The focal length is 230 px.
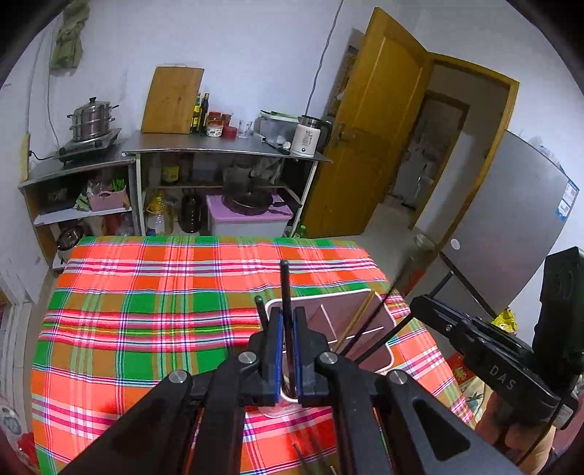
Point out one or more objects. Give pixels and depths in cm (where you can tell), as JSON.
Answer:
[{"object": "wooden chopstick", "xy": [358, 316]}, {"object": "table", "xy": [145, 292], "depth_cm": 31.9}, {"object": "pale pink divided utensil holder", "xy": [339, 307], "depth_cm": 26.2}, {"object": "wooden door", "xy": [372, 128], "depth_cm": 137.4}, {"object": "grey fridge", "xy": [511, 238]}]

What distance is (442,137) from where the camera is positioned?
2529mm

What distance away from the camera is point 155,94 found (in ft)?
2.954

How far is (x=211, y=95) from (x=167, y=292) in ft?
4.418

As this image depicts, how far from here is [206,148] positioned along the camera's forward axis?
94.5 cm

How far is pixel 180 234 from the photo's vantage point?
151.6cm

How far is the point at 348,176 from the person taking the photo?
159.6 cm

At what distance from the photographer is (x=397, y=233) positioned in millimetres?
2563

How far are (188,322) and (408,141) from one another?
12.125ft

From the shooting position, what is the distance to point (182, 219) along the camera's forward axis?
59.33 inches

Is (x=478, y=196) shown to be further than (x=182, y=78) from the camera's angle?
No

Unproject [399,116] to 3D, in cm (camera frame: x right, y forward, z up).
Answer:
(88.2, 138.7, 111.9)

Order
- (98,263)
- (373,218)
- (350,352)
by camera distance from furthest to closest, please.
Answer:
(373,218) > (98,263) > (350,352)

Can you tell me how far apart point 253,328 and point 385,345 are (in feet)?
0.635

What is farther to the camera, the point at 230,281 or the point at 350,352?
the point at 230,281

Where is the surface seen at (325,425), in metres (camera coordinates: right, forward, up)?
(0.049, 0.241, -0.233)

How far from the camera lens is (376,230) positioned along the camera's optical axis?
96.02 inches

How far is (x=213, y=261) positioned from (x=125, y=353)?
0.253 meters
